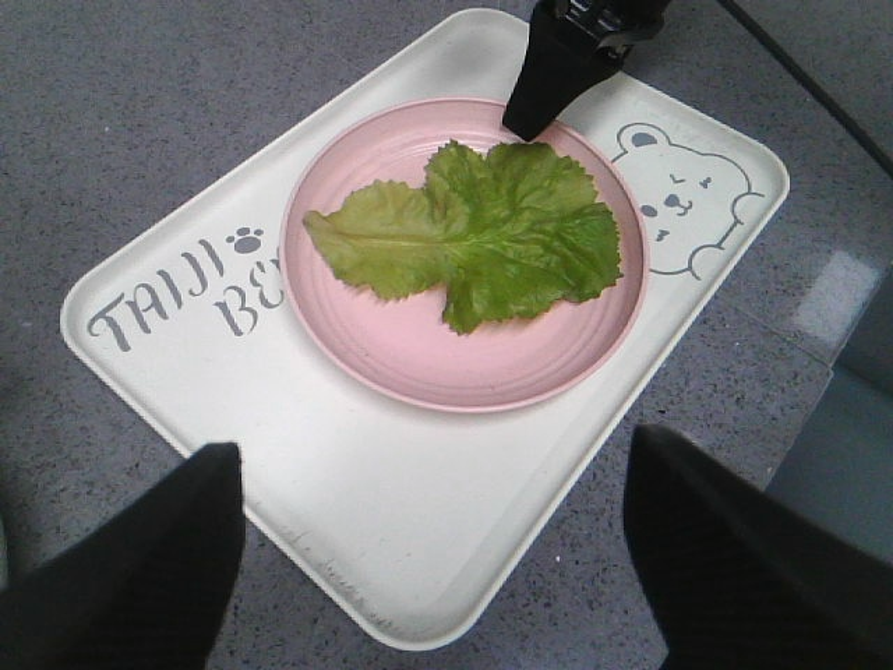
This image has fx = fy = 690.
A hand reaching in from which edge of the photo is more likely to knock the winking bear drawing located at 689,191, left or right?
right
Pushing the winking bear drawing located at 689,191 leftward: does that bring it nearer the image centre?
yes
